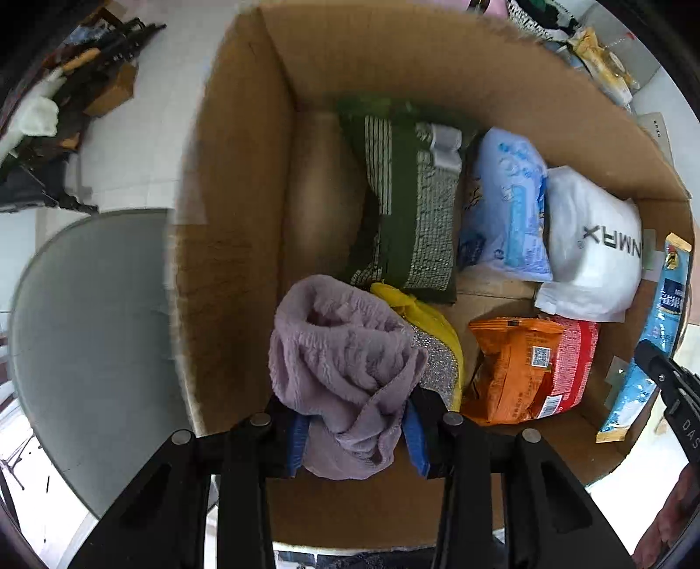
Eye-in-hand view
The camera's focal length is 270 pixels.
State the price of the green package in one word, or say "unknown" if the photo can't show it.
Unknown
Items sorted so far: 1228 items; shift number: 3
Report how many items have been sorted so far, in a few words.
1228 items
Let me know the depth of the open cardboard box located at (245, 184).
10.1 centimetres
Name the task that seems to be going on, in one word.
Packing
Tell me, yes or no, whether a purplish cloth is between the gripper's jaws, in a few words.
Yes, it is.
